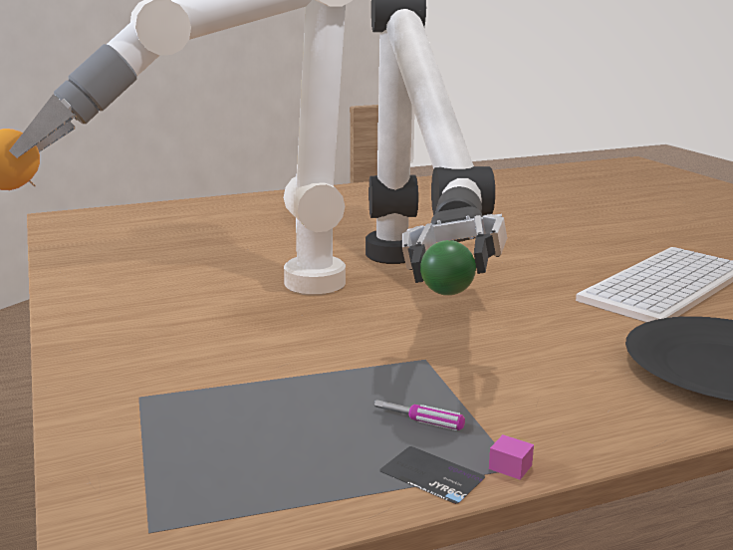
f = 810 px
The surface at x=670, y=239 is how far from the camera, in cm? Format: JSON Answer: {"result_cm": 144.9}
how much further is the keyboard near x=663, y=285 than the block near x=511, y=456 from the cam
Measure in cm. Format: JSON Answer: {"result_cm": 43.3}
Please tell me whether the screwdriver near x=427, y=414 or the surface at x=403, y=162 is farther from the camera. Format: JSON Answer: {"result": "surface at x=403, y=162"}
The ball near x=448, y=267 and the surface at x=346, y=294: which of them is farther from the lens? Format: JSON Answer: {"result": "surface at x=346, y=294"}
